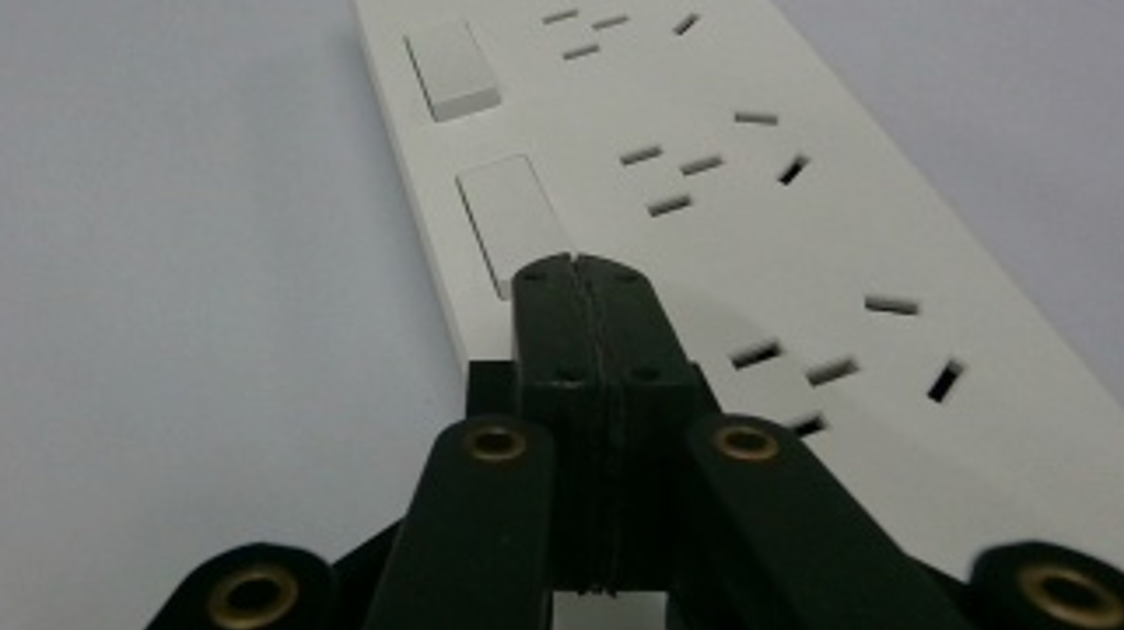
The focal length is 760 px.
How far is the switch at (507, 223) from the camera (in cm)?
13.8
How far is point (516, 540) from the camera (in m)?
0.06
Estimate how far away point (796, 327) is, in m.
0.12
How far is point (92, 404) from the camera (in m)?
0.15
